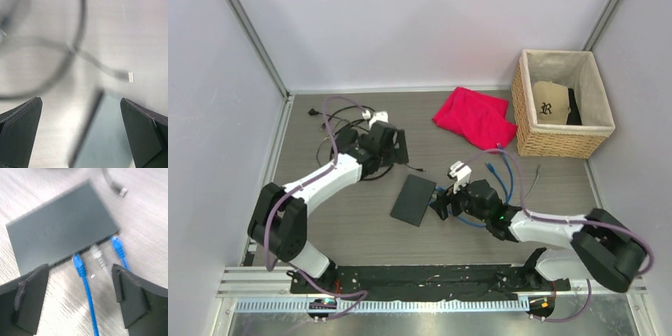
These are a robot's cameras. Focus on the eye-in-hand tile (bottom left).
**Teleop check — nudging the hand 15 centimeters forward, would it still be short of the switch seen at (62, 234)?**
No.

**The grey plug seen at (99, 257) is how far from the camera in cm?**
19.1 centimeters.

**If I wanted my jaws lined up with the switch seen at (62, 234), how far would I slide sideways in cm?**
2.9 centimeters to the left.

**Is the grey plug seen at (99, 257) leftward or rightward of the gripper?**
Right.

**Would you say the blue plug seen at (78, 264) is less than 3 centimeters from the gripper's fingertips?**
No.

